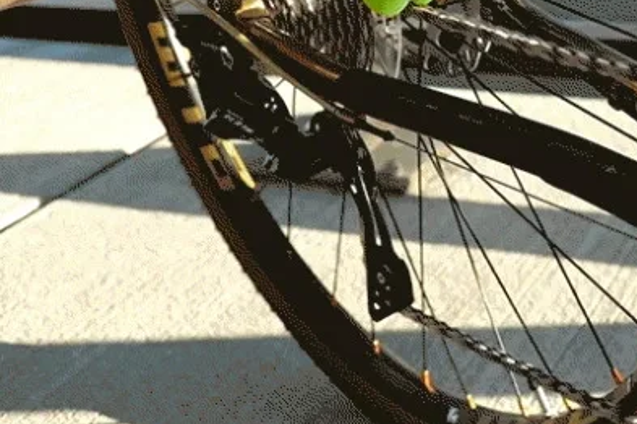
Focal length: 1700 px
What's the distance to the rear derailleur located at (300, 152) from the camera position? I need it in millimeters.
1115 mm.
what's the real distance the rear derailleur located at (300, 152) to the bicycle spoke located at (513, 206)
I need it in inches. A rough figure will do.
6 in.
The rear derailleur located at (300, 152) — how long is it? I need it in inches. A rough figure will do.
9 in.
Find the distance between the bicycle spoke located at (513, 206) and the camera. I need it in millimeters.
1182 mm.
